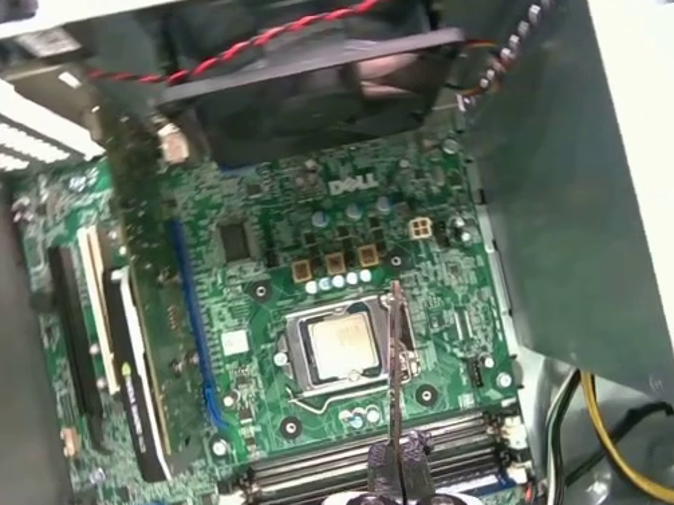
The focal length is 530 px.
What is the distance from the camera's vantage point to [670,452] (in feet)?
0.963

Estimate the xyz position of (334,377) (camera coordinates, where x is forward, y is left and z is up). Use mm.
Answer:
(282, 1, -66)

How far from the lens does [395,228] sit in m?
0.292

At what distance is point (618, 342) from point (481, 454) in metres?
0.126

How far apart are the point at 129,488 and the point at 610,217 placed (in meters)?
0.269

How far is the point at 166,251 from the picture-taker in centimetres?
26.6

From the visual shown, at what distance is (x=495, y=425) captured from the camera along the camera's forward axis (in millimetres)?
280

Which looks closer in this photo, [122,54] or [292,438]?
[122,54]

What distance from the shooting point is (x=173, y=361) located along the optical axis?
0.240 m

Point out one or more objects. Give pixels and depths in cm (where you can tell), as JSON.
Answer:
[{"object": "black fan", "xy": [319, 79]}, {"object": "processor socket", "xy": [342, 347], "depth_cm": 28.3}]

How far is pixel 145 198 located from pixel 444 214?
0.154m

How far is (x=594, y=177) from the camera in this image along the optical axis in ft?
0.567

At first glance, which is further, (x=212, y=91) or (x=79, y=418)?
(x=79, y=418)

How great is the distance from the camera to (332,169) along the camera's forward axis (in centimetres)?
29.5

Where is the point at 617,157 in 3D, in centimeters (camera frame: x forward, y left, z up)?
(15.6, -8.5, 2.9)

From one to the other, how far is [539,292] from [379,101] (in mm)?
119

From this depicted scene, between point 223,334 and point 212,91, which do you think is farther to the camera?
point 223,334

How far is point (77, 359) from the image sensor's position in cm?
28.1
